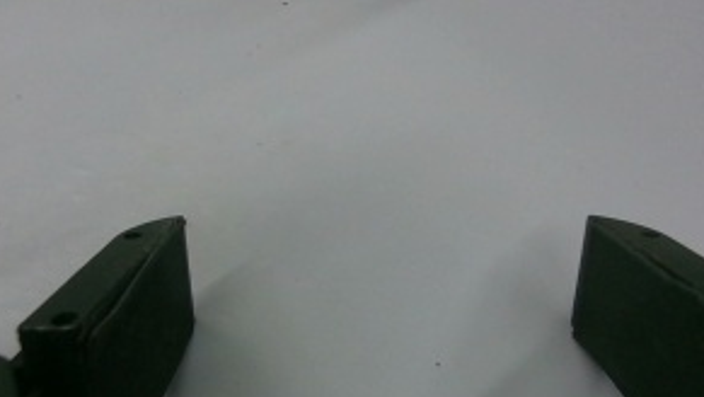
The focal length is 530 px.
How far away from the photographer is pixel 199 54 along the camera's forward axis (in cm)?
15.4

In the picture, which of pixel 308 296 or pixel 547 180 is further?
pixel 547 180

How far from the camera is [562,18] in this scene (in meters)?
0.172

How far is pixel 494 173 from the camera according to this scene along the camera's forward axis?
0.426 ft

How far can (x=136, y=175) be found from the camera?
12.6 cm

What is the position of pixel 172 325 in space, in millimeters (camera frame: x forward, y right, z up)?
(83, -29, -20)

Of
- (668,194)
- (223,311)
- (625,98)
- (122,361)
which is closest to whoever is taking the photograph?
(122,361)

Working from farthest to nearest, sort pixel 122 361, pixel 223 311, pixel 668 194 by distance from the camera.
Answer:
pixel 668 194
pixel 223 311
pixel 122 361

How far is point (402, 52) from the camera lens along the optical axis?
15.8 cm

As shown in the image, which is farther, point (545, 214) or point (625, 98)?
point (625, 98)

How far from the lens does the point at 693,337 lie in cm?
6.7

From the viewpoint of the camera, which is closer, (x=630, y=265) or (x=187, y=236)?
(x=630, y=265)

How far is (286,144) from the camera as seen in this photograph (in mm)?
134

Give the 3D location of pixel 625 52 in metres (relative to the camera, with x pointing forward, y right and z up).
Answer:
(0.162, 0.083, 0.045)

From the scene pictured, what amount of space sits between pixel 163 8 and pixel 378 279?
117mm

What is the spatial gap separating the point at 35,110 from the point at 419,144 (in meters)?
0.102

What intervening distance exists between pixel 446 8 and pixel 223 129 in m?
0.086

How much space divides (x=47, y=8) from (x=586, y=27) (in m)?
0.172

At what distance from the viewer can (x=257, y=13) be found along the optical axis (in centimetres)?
16.7

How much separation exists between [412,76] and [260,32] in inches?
1.94

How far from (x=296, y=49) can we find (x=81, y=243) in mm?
81

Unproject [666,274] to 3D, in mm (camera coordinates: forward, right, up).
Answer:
(72, 43, -10)

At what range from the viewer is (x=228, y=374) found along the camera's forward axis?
98mm
